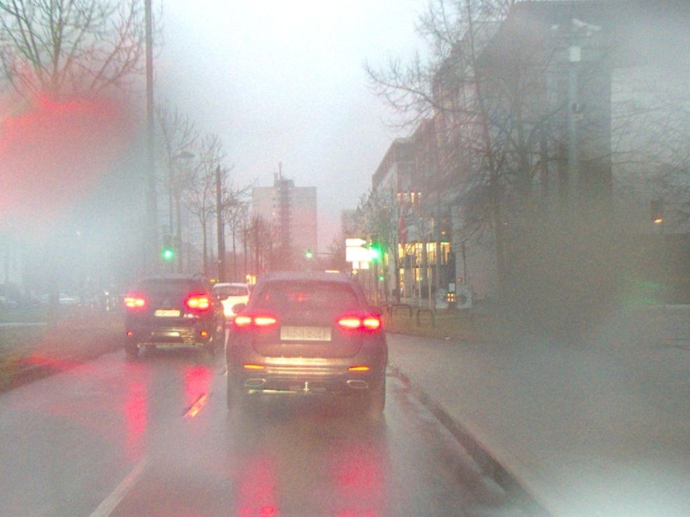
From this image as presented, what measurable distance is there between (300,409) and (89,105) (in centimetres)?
1605

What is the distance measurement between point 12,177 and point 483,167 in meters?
41.2

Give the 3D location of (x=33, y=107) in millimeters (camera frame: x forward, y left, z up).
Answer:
(25503, 6814, 3151)

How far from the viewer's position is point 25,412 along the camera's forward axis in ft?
44.9

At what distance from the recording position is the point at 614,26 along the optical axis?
31.6 meters

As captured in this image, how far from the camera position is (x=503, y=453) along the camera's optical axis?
1031 centimetres

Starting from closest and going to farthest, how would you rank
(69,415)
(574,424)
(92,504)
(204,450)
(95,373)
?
(92,504)
(574,424)
(204,450)
(69,415)
(95,373)

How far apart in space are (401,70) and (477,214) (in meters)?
4.32

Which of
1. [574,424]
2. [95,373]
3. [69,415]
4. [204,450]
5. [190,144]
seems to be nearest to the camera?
[574,424]

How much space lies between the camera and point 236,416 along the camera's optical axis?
1263cm

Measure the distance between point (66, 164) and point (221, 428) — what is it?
1513 centimetres

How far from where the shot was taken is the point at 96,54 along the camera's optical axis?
26.1 m

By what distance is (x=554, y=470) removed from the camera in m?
9.21

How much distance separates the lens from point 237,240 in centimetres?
1270

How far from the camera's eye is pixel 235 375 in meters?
12.6

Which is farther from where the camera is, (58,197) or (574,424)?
(58,197)

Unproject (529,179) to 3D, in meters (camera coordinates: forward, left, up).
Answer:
(31.72, -5.00, 2.04)

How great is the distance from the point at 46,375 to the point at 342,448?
7603mm

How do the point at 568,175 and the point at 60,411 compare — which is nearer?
the point at 60,411

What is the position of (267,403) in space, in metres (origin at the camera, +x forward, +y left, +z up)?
(12.61, 0.84, -1.51)

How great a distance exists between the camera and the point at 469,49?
100 feet

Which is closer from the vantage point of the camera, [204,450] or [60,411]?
[204,450]

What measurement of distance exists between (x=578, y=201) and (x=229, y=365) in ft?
57.2
